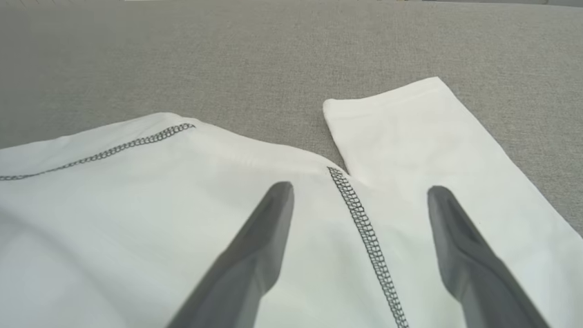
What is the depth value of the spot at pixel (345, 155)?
roughly 0.22 metres
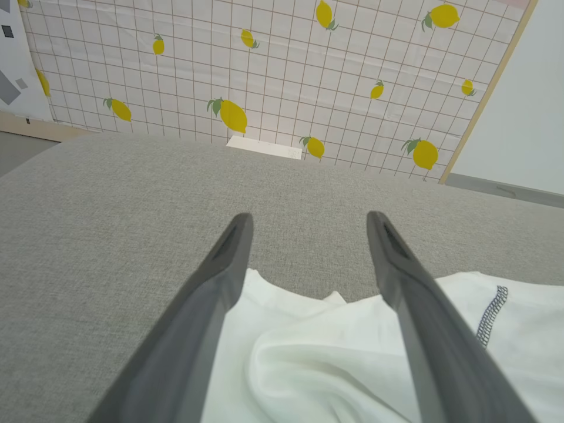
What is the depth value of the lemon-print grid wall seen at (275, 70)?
roughly 0.73 metres
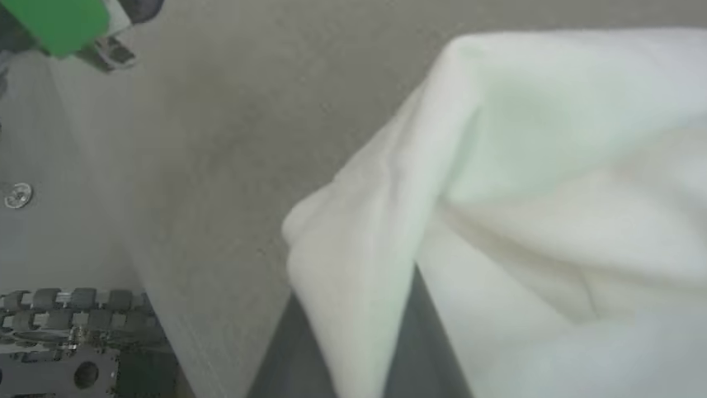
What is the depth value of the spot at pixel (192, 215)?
roughly 0.22 metres
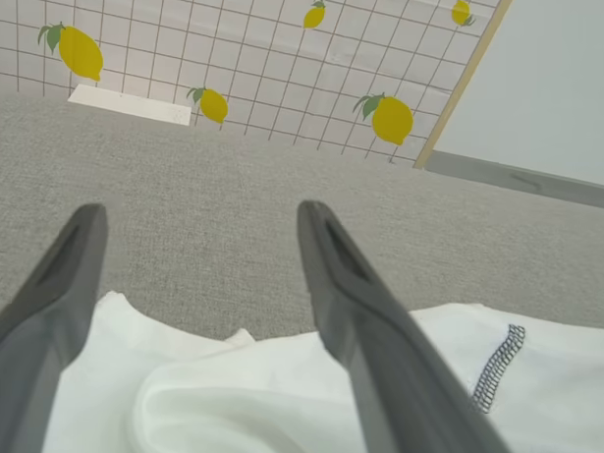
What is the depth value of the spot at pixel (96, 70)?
roughly 0.77 metres
